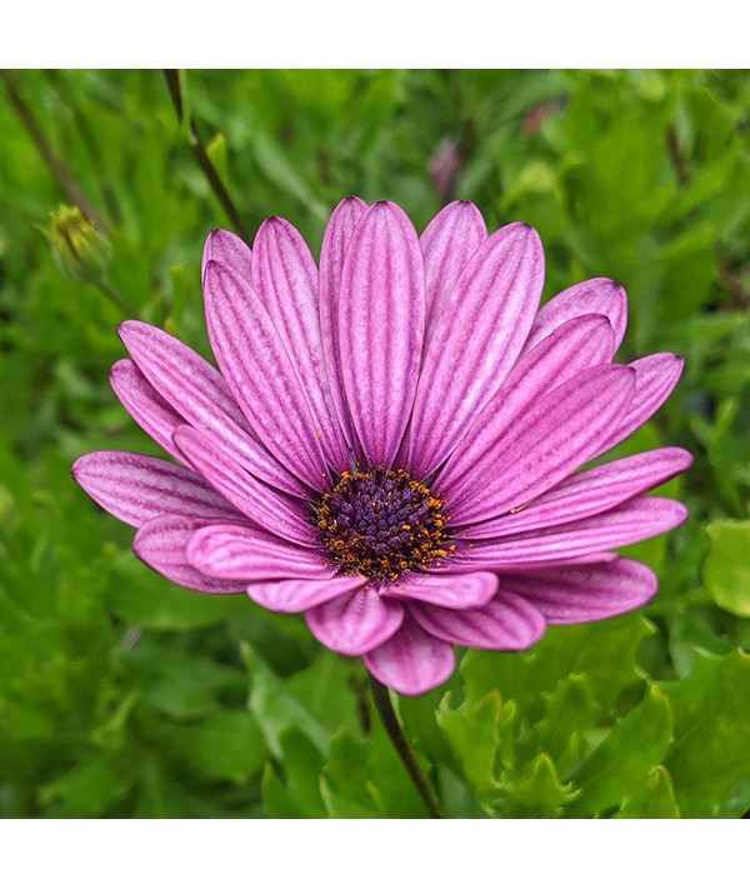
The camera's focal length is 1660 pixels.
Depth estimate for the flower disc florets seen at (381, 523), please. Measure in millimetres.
170 millimeters
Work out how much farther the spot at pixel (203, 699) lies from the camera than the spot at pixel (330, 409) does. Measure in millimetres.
77 millimeters
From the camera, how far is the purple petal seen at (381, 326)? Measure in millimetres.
161 millimeters
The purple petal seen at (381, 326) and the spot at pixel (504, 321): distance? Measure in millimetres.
12 millimeters
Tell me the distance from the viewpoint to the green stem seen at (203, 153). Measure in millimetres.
196 millimeters
